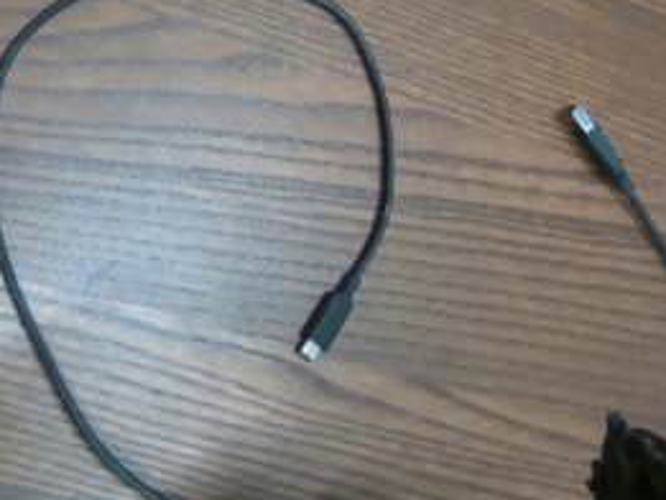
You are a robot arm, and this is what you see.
Prompt: Please estimate how far the point at (x=381, y=133) lies from the point at (x=116, y=434).
[A] 17.2 centimeters
[B] 28.6 centimeters
Response: [A]

Prompt: Between the point at (x=264, y=118) and the point at (x=42, y=468), how far is it?
[A] 9.2 centimeters
[B] 16.5 centimeters
Response: [B]

Prompt: Determine whether the point at (x=42, y=468) is positioned farther from the camera than the point at (x=264, y=118).
[A] No
[B] Yes
Response: [A]

Prompt: Estimate the distance that separates the point at (x=113, y=59) and the point at (x=496, y=123).
[A] 29.4 centimeters
[B] 11.5 centimeters
[C] 18.4 centimeters
[D] 47.0 centimeters
Response: [C]

Prompt: How far away does the point at (x=49, y=220) sit from the point where this was shot?
[A] 52.5 centimeters
[B] 30.9 centimeters
Response: [B]

